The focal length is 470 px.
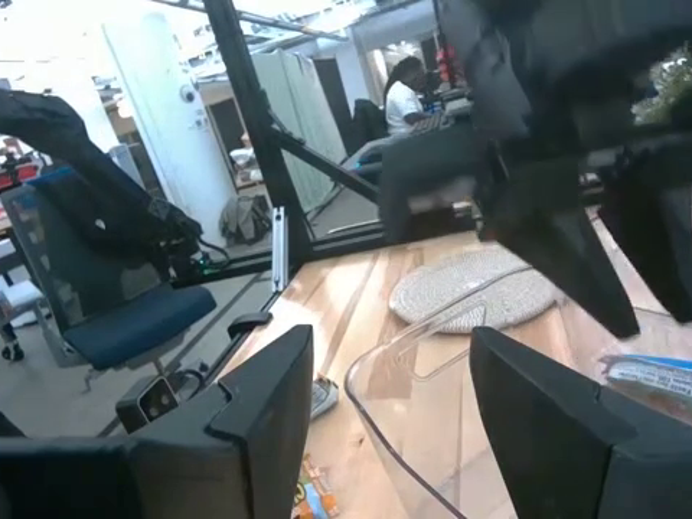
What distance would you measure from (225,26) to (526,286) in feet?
1.871

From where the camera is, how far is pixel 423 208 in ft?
0.641

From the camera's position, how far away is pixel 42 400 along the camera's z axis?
8.505 feet

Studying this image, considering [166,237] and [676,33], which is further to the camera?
[166,237]

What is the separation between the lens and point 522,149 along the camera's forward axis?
0.198 metres

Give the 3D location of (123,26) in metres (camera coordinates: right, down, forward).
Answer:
(-1.765, -1.845, 3.704)

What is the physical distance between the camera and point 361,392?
0.424 meters

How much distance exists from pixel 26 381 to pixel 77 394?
661 millimetres

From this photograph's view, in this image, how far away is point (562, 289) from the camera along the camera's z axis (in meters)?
0.209

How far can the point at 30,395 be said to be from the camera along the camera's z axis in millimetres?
2698

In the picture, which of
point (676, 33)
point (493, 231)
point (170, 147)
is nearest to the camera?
point (676, 33)

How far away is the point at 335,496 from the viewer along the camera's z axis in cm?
32.3

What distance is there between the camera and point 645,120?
208 millimetres

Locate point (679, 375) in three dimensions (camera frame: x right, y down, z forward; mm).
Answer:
(215, 75, 297)

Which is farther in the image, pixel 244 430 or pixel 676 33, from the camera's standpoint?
pixel 676 33

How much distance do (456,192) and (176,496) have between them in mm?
174

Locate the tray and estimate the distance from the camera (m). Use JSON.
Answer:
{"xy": [382, 418], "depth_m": 0.385}

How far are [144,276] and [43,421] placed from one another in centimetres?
103.5
